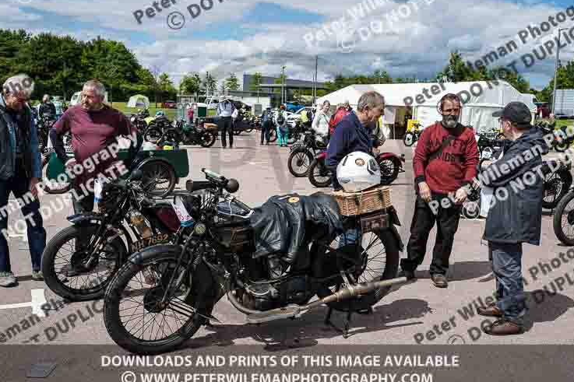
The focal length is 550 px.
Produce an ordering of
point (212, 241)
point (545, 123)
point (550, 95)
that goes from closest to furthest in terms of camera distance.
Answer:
point (212, 241), point (545, 123), point (550, 95)

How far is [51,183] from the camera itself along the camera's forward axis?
10509 mm

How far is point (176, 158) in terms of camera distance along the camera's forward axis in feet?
35.0

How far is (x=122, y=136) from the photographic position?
5635 millimetres

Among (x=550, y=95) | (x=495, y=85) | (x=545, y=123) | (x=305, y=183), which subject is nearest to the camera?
(x=305, y=183)

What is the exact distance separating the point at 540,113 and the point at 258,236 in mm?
37440

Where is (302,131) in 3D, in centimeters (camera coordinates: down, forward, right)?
(-256, 2366, 66)

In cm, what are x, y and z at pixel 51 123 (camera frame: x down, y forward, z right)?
(-252, 2053, -875)

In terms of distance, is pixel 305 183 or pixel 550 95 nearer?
pixel 305 183

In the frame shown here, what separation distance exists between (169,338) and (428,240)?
4.48m

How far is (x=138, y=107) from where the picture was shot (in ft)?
199

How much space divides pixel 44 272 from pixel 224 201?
6.00 ft

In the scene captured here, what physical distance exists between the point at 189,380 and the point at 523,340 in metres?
2.56

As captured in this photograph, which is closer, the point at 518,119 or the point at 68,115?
the point at 518,119

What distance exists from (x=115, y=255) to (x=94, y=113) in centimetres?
145

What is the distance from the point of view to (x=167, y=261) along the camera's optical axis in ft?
12.5

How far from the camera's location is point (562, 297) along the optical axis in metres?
5.35

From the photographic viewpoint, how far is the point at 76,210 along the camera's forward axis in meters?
5.71

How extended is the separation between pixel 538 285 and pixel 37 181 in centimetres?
513

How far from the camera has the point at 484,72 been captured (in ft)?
157

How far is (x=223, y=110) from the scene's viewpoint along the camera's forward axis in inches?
725

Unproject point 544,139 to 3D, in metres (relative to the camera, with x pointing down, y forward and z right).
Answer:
(-0.40, 4.39, 2.02)

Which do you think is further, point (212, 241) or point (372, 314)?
point (372, 314)
